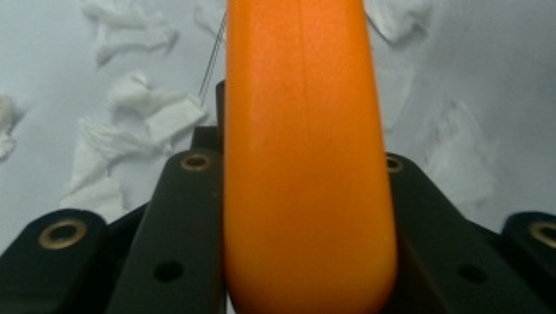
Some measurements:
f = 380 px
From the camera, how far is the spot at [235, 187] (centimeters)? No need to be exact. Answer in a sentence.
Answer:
The range from the camera to the spot at [235, 187] is 7 cm.
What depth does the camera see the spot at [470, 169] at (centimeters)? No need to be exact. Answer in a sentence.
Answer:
Relative to the camera, the spot at [470, 169] sits at a depth of 21 cm.
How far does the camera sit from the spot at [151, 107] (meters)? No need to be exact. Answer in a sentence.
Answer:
The spot at [151, 107] appears at a camera distance of 0.19 m.
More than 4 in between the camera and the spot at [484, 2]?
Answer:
Yes.
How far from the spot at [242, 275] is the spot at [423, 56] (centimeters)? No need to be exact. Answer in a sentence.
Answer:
Measured in 3D, the distance from the spot at [423, 56] to the spot at [242, 275] is 21 cm.
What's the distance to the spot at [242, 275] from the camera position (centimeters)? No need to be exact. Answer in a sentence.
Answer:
From the viewpoint of this photo, the spot at [242, 275] is 6 cm away.
